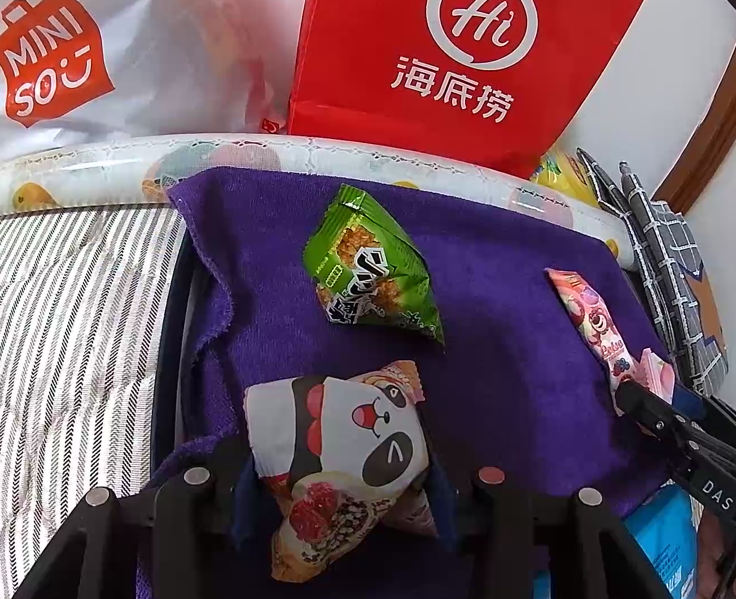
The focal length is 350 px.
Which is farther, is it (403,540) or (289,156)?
(289,156)

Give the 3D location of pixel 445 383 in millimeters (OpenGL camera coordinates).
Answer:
(38, -41, -165)

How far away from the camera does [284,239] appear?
0.181 m

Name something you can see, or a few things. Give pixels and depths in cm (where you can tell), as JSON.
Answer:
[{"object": "white Miniso bag", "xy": [66, 42]}, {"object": "panda snack packet", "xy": [343, 454], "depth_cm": 7.9}]

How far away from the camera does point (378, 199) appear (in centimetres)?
19.8

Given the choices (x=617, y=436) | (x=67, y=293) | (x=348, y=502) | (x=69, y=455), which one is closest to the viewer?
(x=348, y=502)

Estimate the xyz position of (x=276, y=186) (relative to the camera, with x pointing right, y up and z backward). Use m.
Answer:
(-0.048, 0.061, -0.175)

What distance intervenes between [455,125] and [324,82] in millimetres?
103

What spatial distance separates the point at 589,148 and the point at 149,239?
54.8 centimetres

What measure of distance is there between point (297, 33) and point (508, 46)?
0.185m

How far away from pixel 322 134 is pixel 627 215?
34.9cm

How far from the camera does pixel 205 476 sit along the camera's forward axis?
6.8cm

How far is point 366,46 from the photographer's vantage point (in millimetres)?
185

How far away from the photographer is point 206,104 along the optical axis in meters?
0.182

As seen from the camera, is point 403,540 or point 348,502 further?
point 403,540

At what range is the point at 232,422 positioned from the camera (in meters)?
0.117

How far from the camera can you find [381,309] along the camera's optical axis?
0.156 m

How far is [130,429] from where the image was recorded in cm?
11.2
